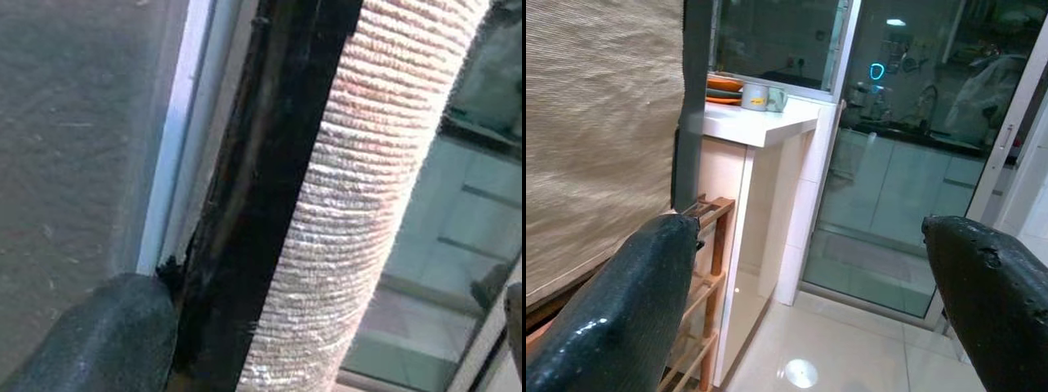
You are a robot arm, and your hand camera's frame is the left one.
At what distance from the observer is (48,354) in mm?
68

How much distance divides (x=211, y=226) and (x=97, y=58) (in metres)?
0.03

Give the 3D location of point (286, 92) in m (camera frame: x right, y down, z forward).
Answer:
(0.004, -0.015, 0.079)

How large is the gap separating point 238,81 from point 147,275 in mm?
36

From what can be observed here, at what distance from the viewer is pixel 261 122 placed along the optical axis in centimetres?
8.1

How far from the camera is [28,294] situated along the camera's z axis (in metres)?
0.11

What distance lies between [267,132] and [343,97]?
12 millimetres

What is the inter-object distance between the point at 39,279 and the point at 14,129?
3.0 cm

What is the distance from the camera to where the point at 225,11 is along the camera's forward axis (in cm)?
8.3

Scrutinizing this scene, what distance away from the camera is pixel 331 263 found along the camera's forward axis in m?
0.09

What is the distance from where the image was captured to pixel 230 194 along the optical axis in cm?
8.6

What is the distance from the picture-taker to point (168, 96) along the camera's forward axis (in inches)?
3.52

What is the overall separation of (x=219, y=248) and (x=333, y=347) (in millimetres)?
36

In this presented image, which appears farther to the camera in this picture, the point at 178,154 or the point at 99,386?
the point at 178,154

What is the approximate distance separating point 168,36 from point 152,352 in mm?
50

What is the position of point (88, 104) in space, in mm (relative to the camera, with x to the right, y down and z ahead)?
(-28, -15, 92)

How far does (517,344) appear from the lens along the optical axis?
0.304ft

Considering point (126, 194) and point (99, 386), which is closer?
point (99, 386)

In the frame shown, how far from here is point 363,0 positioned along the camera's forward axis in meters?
0.08

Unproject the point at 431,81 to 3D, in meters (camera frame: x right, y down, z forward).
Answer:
(0.027, -0.018, 0.086)
